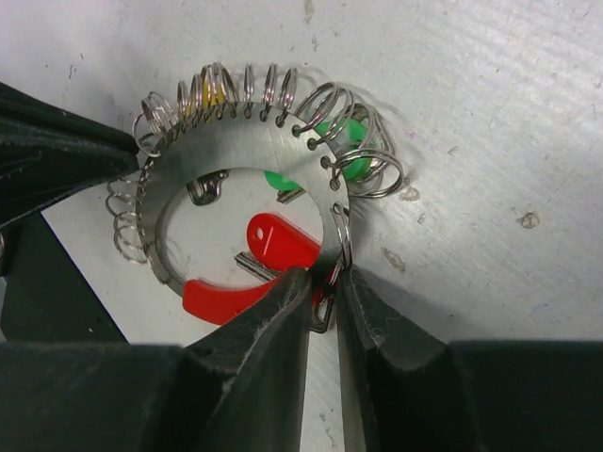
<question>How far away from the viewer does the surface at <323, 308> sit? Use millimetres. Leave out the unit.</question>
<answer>156</answer>
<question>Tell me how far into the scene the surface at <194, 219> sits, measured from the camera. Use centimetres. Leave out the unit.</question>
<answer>20.1</answer>
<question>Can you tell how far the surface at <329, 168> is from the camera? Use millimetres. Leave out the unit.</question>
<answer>143</answer>
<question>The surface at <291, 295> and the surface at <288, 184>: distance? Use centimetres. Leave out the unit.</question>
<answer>5.7</answer>
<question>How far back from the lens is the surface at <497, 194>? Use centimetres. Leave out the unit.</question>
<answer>11.6</answer>
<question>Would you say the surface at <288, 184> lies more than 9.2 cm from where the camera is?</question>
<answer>Yes</answer>
